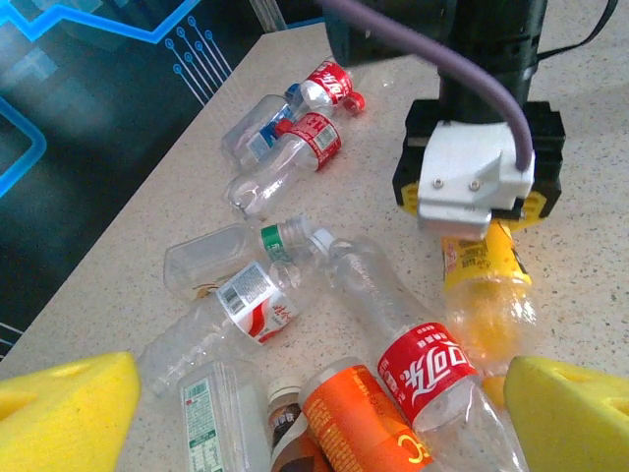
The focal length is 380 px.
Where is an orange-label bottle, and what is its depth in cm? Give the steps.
Location: (359, 424)
Endpoints: (324, 454), (393, 405)
Apparent span = √((393 - 324)² + (454 - 405)²) = 85 px
Physical span ≈ 5.6 cm
Distance from the camera = focal length × physical span / apparent span = 380 × 5.6 / 85 = 25.0 cm
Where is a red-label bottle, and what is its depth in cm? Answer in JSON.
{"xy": [425, 367], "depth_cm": 24.7}
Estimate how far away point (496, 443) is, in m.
0.228
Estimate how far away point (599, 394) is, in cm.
6.9
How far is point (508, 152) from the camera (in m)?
0.203
